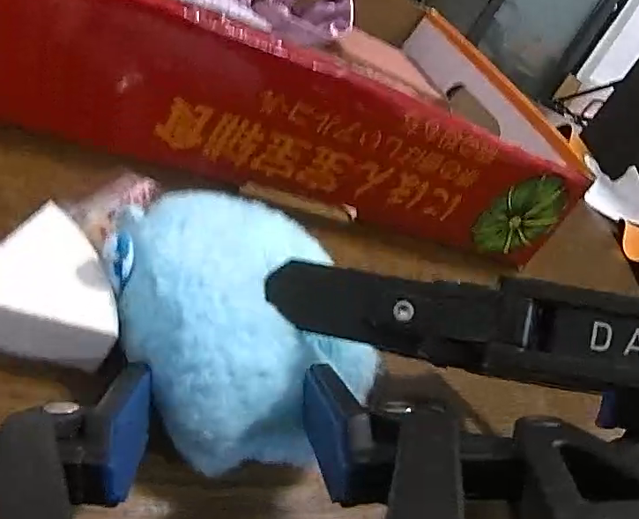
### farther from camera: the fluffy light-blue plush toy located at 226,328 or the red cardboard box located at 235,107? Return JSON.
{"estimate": "red cardboard box"}

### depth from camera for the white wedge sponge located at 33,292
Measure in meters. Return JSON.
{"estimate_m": 0.15}

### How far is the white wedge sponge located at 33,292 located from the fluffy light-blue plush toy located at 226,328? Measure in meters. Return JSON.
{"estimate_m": 0.05}

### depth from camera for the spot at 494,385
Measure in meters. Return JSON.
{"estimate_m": 0.27}

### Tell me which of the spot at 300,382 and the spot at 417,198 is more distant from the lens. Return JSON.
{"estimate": "spot at 417,198"}

